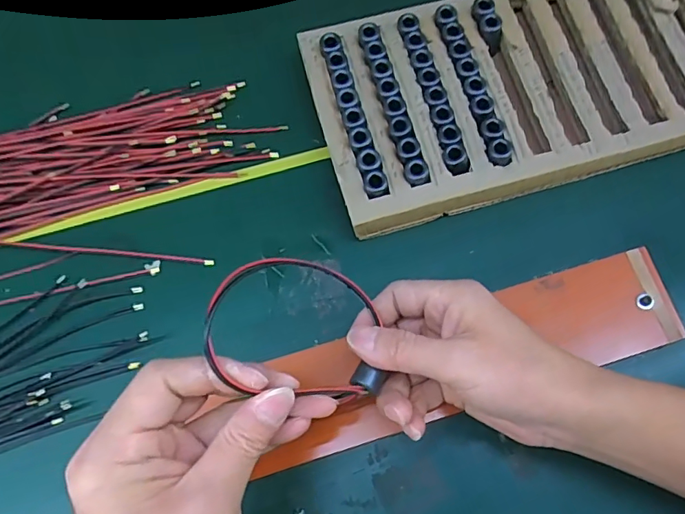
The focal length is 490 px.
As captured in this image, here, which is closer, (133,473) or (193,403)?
(133,473)

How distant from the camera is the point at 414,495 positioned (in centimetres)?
29.8

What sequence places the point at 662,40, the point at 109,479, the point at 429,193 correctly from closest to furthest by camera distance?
1. the point at 109,479
2. the point at 429,193
3. the point at 662,40

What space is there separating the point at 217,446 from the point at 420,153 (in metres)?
0.238

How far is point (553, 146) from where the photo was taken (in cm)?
35.7

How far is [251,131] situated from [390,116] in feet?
0.378

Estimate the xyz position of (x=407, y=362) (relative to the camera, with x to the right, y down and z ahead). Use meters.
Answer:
(0.036, 0.057, 0.253)

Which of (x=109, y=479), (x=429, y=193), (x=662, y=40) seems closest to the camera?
(x=109, y=479)

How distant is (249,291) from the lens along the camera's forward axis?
0.364 m

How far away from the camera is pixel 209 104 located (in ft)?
1.391

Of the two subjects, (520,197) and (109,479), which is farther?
(520,197)

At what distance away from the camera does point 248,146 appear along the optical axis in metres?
0.402

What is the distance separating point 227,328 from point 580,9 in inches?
14.85

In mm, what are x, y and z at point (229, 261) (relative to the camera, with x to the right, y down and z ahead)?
(-80, 5, 378)

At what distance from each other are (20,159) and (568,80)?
420 mm

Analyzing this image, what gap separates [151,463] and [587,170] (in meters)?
0.344

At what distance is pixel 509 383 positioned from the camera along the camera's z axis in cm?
23.2

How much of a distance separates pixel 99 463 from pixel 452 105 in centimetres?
31.4

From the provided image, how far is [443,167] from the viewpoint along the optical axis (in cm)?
35.4

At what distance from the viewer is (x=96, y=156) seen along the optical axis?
0.410m

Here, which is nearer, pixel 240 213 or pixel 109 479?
pixel 109 479

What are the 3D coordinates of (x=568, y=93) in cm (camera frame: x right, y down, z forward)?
(17.9, -12.7, 37.6)

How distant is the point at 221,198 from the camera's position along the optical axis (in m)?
0.400
